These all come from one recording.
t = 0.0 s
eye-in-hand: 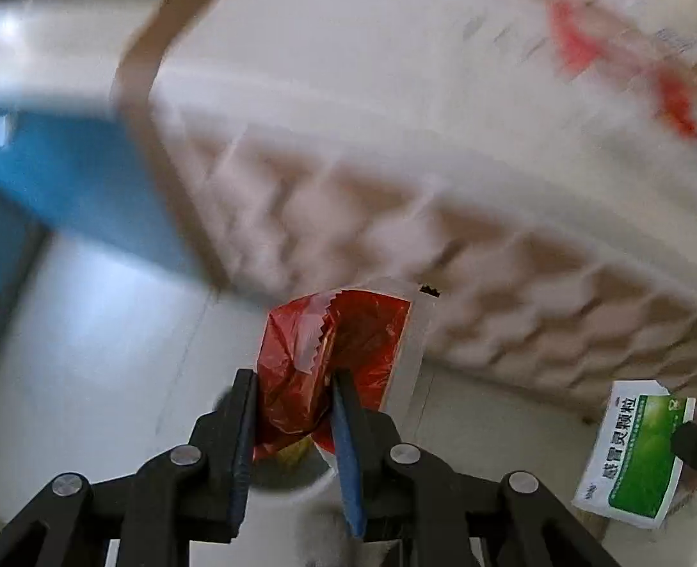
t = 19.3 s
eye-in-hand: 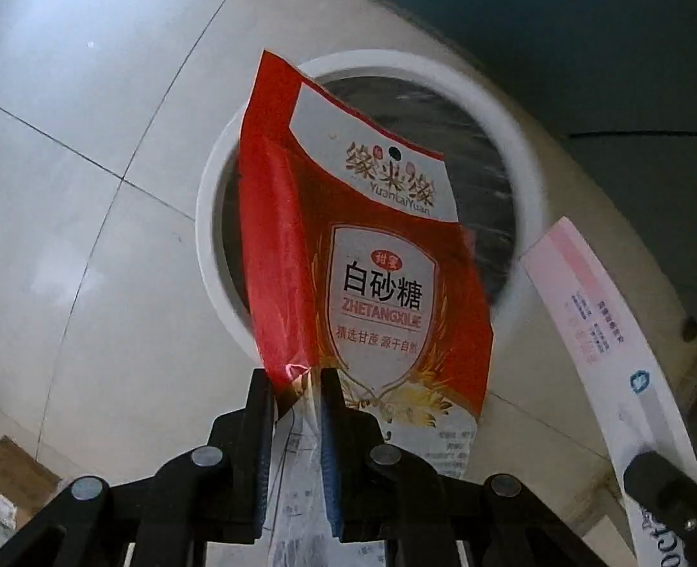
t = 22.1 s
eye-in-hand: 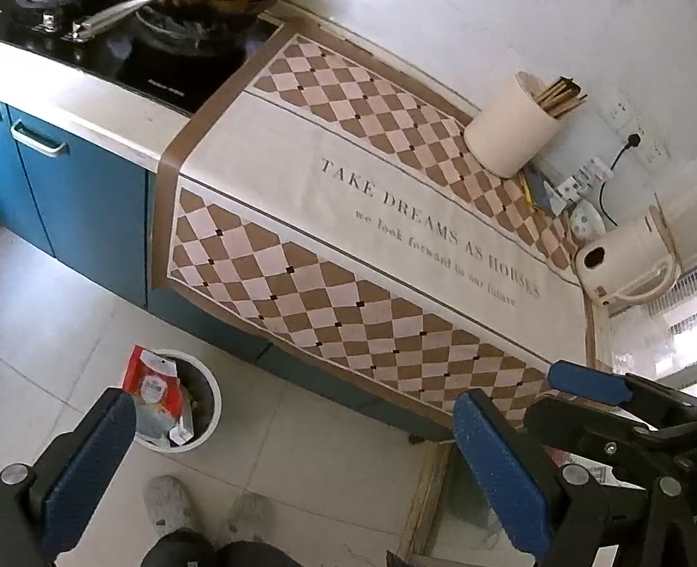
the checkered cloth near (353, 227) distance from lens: 55.0 cm
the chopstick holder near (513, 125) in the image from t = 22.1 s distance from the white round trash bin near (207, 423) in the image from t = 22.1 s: 95.6 cm
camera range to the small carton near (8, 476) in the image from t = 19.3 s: 51.2 cm
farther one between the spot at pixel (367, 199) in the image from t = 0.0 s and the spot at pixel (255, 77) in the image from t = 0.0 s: the spot at pixel (367, 199) in the image from t = 0.0 s
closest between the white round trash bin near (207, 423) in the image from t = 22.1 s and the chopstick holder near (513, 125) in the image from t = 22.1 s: the chopstick holder
